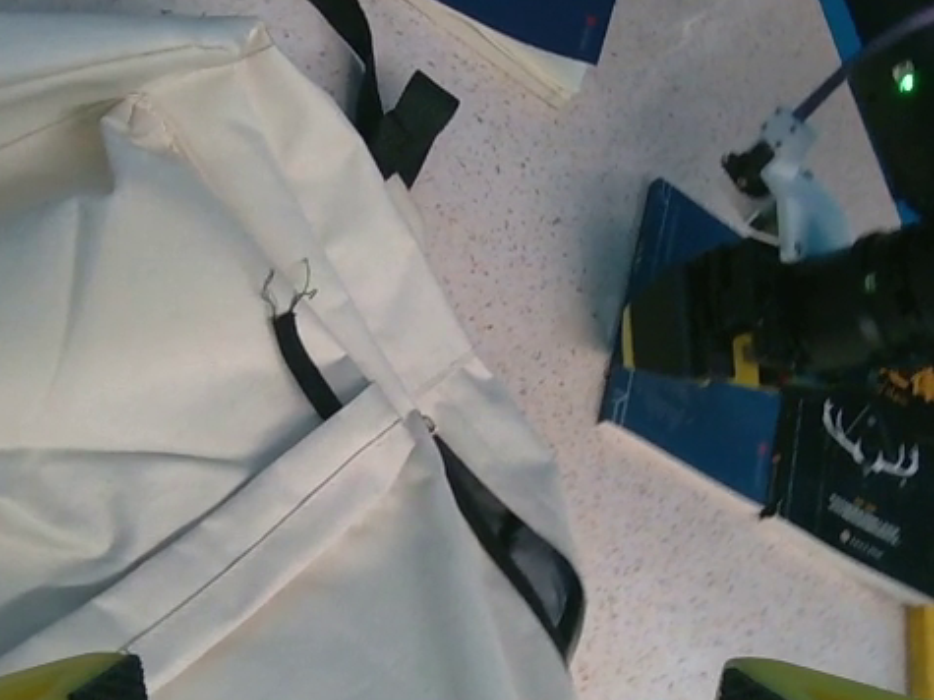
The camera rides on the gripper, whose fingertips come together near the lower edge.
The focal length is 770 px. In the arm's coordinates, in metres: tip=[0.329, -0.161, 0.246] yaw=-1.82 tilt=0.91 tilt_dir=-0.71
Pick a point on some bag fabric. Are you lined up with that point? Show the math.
Bag fabric: pixel (81, 376)
Going straight down, the gripper lands at: (145, 673)
Offset right in the picture: about -0.033 m
Offset up in the picture: about 0.097 m
Picture right, in the arm's axes = (cos(yaw), sin(yaw)) = (cos(-1.82), sin(-1.82)) = (-0.247, -0.969)
Picture up, in the arm's axes = (-sin(yaw), cos(yaw)) = (0.969, -0.247)
Move = offset right * picture right + offset up * picture up = -0.033 * (-0.247, -0.969) + 0.097 * (0.969, -0.247) = (0.102, 0.008) m
Goal = tip + move = (0.329, -0.161) + (0.102, 0.008) = (0.431, -0.153) m
Length of the move = sqrt(0.102^2 + 0.008^2) = 0.102 m
Lined up (within 0.02 m)? 0.102 >= 0.02, so no
